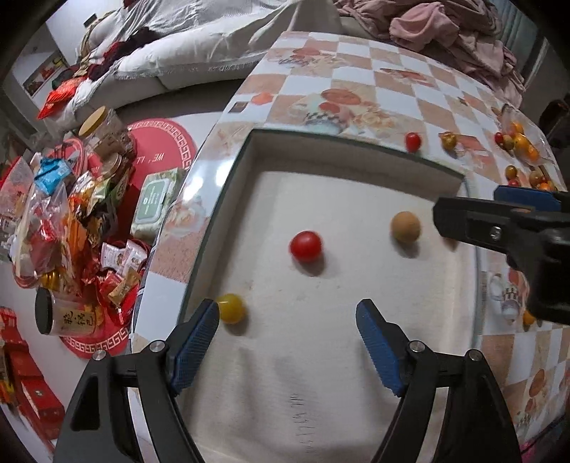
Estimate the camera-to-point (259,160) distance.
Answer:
~8.0 in
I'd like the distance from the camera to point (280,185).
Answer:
~7.6 in
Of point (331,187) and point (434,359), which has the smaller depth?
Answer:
point (434,359)
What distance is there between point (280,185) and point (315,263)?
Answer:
~3.0 in
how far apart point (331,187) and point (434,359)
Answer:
~6.2 in
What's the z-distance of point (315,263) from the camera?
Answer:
~6.5 in
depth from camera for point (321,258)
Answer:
~6.5 in
